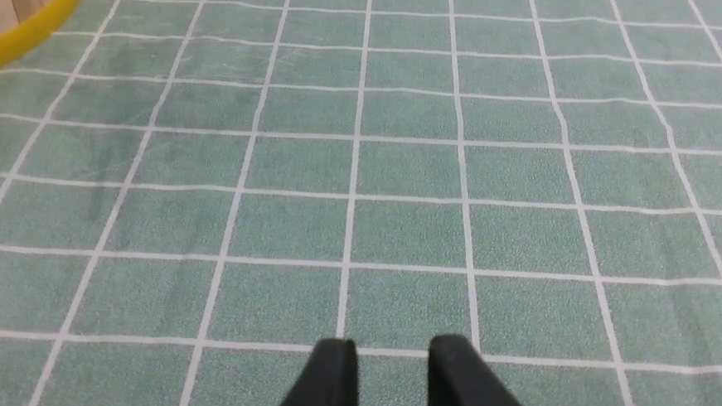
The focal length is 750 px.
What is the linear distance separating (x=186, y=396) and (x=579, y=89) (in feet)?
0.82

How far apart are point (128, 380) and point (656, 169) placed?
24.2cm

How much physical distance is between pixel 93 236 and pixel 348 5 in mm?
219

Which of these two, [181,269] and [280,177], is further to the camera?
[280,177]

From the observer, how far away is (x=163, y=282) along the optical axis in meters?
0.29

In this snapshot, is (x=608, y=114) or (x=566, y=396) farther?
(x=608, y=114)

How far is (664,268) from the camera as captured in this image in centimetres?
29.7

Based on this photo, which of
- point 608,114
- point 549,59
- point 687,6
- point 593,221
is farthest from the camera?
point 687,6

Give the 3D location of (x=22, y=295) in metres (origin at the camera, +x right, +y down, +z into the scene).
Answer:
(-0.126, 0.034, 0.282)

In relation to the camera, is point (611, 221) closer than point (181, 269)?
No

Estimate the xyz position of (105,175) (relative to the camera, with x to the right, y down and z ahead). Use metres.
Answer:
(-0.113, -0.012, 0.332)

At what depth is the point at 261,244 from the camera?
30.4cm

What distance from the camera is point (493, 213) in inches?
12.55

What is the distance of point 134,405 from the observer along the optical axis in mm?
249

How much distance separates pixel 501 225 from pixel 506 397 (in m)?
0.22

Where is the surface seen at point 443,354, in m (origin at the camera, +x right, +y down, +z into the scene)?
(0.012, 0.022, 0.107)

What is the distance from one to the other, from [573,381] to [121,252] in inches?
6.98

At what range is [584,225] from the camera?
31.4 cm

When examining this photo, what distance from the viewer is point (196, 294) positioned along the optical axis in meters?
0.28

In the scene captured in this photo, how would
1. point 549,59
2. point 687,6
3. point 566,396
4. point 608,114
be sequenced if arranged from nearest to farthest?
point 566,396
point 608,114
point 549,59
point 687,6

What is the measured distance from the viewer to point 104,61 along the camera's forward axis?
39.8 centimetres

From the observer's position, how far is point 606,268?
0.30 m
